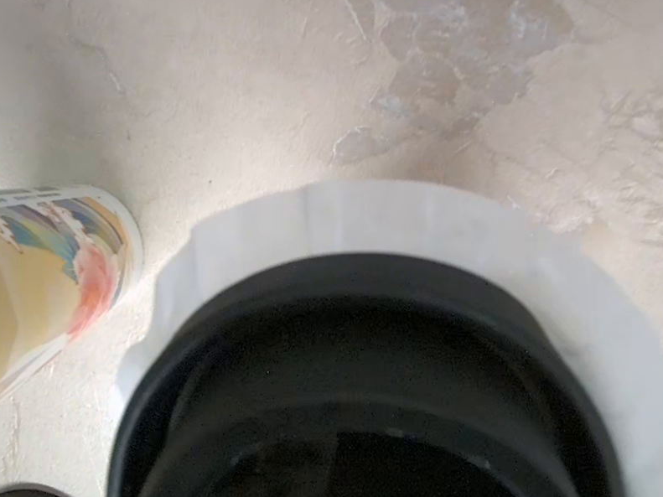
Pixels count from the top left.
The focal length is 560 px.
what is distance of the point at [305, 23] to the camera
Use centimetres. Format: JSON
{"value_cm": 25.1}
Range to the point at [136, 10]? Use centimetres. Format: JSON
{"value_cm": 26.0}
What is the distance between the camera and the point at [319, 108]? Use centimetres. Format: JSON
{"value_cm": 25.8}
Between the point at [319, 108] and the point at [253, 116], what's the distance? Use centimetres. Format: JSON
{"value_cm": 3.1}
How far does the point at [220, 151] lie from the point of view of this shot? Use centimetres. Format: JSON
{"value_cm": 26.7}
Could you tell me how far apart the point at [220, 151] and the point at [305, 23] really are? Use centimetres. Format: JSON
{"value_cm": 6.8}
Tell me the distance between the point at [136, 10] and the point at [292, 151]. Use centimetres. Format: JSON
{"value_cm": 9.4}
